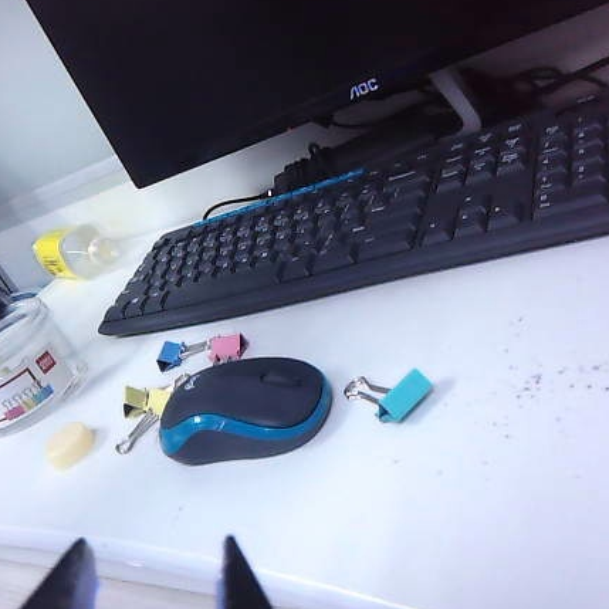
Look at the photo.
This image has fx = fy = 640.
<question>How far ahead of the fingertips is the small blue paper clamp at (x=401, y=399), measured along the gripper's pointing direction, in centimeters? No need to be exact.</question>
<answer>17</answer>
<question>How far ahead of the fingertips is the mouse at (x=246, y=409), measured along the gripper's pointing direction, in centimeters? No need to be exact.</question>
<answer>18</answer>
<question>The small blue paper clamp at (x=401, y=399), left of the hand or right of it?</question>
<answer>right</answer>
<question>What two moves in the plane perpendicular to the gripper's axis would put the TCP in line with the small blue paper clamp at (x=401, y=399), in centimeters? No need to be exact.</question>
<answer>right 9 and down 11</answer>
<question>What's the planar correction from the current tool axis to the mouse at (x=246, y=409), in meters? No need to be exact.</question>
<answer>right 0.02 and down 0.13</answer>
